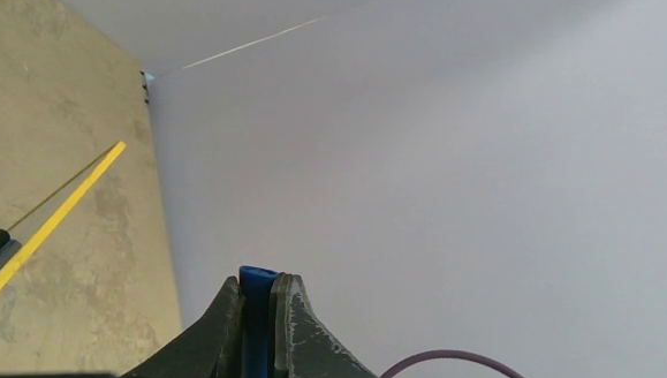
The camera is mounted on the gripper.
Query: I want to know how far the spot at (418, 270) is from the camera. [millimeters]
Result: 777 millimetres
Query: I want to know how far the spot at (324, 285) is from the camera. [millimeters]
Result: 800 millimetres
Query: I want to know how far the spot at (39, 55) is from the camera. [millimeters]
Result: 607 millimetres
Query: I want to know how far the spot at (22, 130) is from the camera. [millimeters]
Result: 539 millimetres
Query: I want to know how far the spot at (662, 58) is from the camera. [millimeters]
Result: 773 millimetres
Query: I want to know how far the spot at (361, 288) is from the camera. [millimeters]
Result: 788 millimetres
